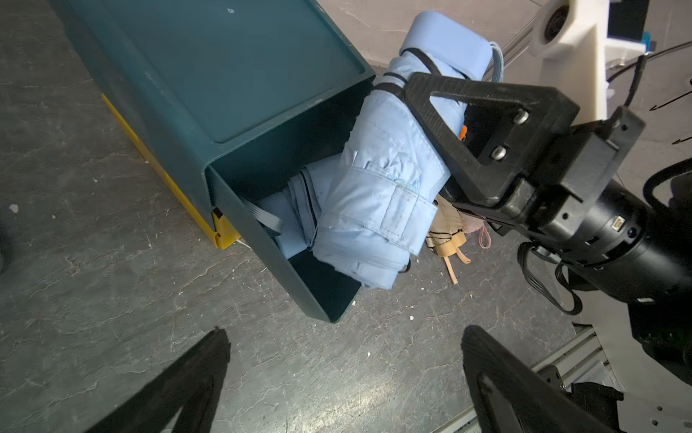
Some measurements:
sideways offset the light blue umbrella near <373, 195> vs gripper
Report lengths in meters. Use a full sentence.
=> The left/right gap between the gripper fingers and the light blue umbrella near <373, 195> measures 0.015 meters to the right.
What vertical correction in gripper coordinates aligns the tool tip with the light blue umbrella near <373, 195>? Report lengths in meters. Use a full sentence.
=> The gripper's vertical error to the light blue umbrella near <373, 195>, expressed in its own frame, is 0.034 meters up.
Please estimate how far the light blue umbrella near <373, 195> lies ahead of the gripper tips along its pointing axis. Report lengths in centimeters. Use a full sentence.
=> The forward distance from the fingertips along the approach axis to the light blue umbrella near <373, 195> is 5.7 centimeters.
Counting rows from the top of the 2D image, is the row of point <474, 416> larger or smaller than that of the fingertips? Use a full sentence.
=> The row number is larger for point <474, 416>.
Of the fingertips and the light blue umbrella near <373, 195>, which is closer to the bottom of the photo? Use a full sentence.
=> The fingertips are nearer the bottom of the photo than the light blue umbrella near <373, 195>.
